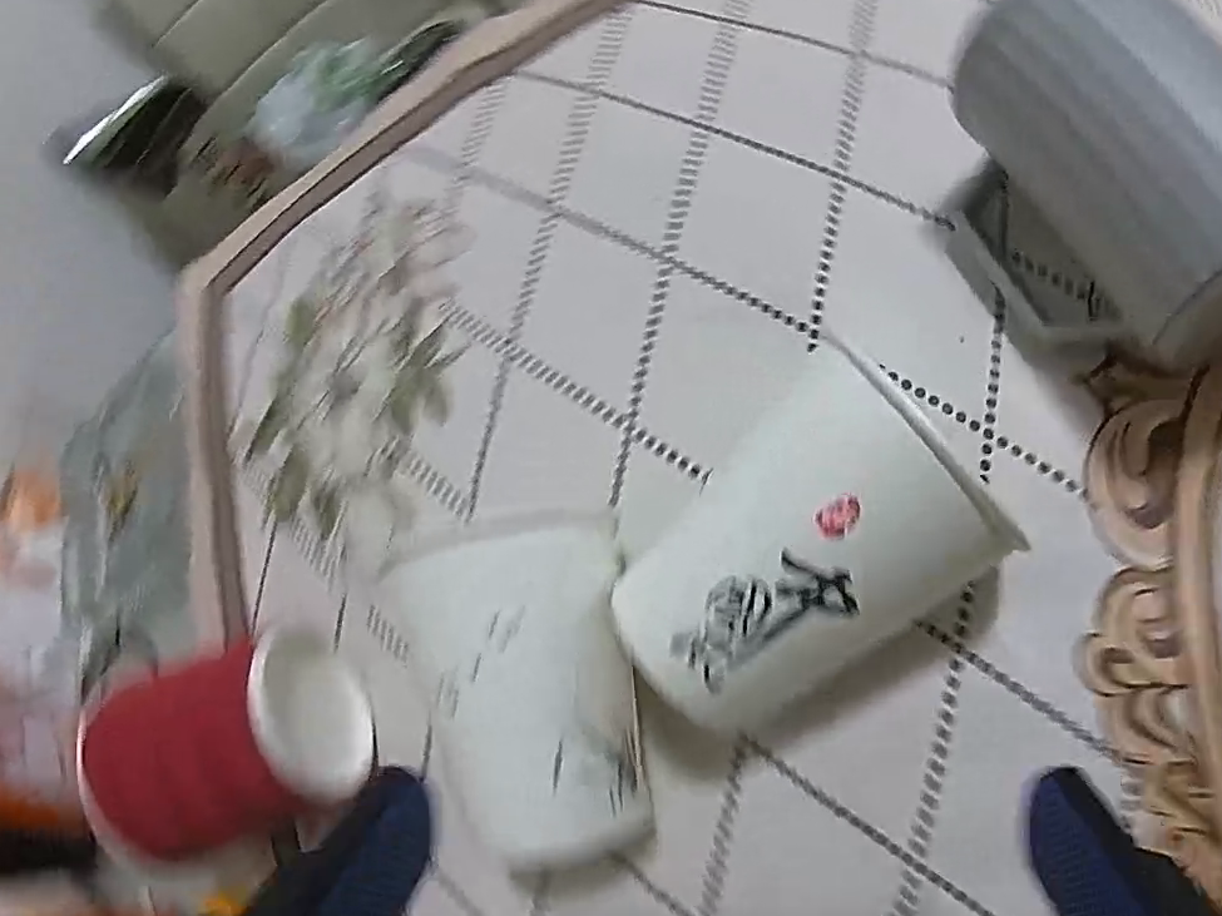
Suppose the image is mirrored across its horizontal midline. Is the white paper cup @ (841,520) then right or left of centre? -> right
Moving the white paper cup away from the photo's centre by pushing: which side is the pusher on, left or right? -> left
